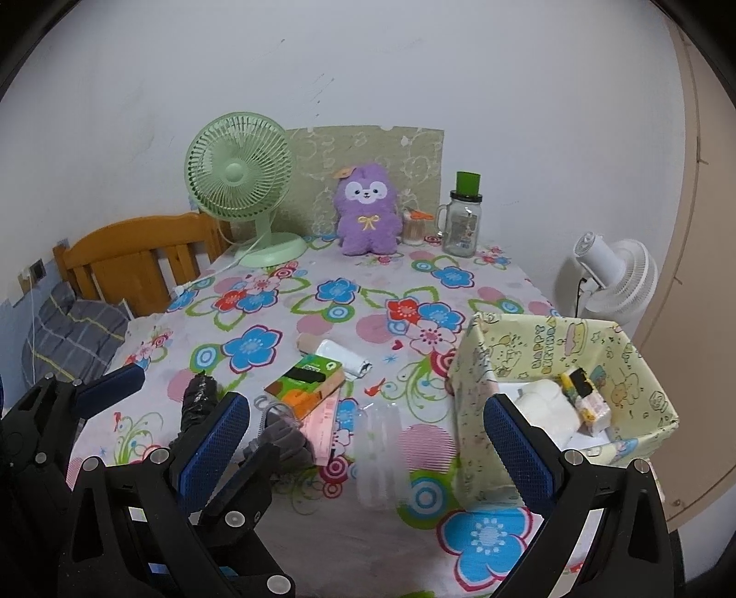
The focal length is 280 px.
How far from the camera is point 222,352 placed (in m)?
0.346

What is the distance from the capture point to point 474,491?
166 mm

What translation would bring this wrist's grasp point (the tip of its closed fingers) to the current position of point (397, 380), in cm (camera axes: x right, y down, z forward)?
(3.5, 3.7, 18.5)

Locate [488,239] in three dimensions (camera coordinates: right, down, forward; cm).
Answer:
(33.8, -21.0, 71.2)

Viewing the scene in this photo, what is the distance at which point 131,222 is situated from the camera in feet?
2.025

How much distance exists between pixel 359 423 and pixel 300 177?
0.600 metres

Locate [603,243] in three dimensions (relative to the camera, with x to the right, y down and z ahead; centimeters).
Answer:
(63.5, -19.3, 54.1)

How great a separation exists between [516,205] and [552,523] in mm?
796

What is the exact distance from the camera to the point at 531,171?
594mm

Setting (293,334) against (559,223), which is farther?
(559,223)

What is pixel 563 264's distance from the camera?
29.21 inches

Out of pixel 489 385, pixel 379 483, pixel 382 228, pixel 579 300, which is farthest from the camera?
pixel 579 300

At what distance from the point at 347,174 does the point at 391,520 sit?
63.9 cm

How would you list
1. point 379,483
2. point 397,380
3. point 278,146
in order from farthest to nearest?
point 278,146, point 397,380, point 379,483

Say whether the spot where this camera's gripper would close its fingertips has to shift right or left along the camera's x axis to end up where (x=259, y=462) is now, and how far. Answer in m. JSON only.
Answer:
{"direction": "left", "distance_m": 0.044}

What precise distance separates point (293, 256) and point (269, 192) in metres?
0.164

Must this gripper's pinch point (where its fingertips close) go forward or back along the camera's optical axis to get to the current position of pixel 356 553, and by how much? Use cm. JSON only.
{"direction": "forward", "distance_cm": 3.1}

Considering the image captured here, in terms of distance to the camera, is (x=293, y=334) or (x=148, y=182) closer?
(x=293, y=334)

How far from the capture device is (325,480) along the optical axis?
216mm

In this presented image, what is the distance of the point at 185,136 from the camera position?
1.748ft

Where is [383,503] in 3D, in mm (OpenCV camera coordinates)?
(15, 156, 197)

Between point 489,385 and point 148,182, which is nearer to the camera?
point 489,385

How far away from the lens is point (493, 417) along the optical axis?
3.84 inches

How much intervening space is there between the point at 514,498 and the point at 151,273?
102.5 centimetres

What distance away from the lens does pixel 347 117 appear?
1.802 ft

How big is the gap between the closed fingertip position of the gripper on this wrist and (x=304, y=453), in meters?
0.122

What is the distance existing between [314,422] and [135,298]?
37.00 inches
